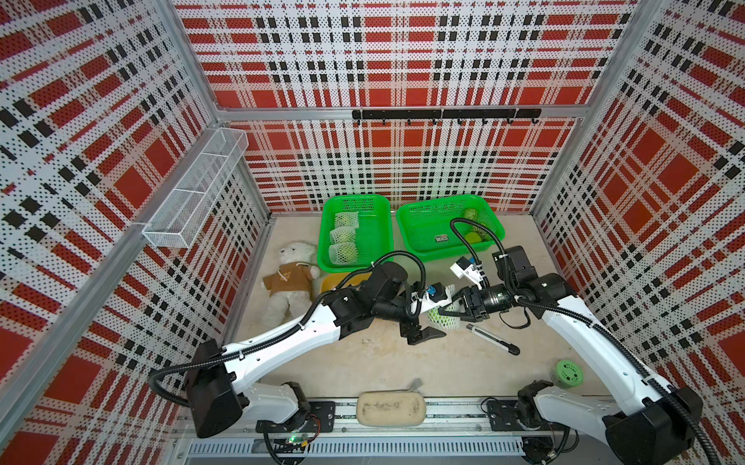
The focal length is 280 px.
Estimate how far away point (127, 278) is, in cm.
62.0
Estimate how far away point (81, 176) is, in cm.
52.7
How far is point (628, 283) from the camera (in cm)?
79.5
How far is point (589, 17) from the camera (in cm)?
74.1
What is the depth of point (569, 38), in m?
0.776
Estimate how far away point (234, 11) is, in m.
0.724
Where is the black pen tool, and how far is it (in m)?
(510, 347), 0.859 m
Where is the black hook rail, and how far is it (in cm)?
(408, 114), 89.5 cm
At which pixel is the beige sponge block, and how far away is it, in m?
(377, 408), 0.725 m
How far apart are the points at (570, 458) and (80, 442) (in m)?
1.032
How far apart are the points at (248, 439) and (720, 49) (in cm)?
136.2
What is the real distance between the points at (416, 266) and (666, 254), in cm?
62.7
